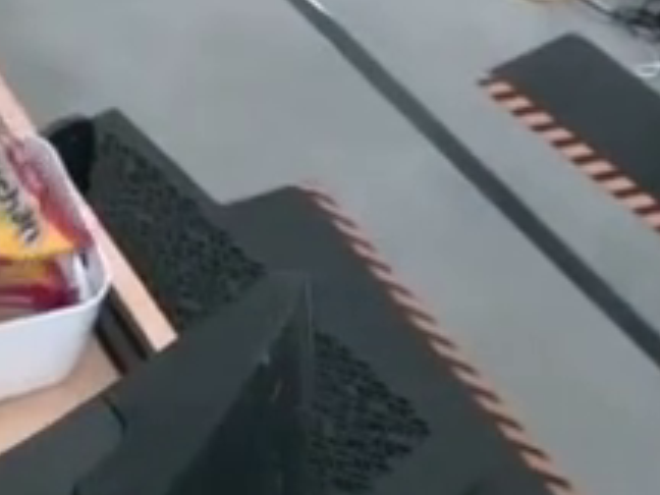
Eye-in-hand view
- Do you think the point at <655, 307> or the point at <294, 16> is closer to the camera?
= point at <655, 307>
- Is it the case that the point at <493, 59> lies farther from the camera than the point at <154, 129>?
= Yes
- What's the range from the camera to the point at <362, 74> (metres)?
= 2.33
